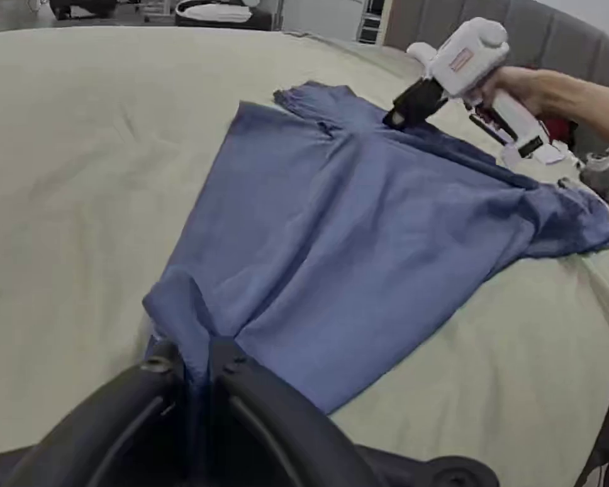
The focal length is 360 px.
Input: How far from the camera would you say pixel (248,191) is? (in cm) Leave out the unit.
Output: 29.5
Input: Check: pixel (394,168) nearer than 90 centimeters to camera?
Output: yes
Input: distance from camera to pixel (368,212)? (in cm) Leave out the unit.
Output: 30.0
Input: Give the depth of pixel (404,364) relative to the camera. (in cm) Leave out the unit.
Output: 22.1
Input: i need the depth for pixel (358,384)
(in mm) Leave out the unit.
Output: 198
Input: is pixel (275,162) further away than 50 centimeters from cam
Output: no
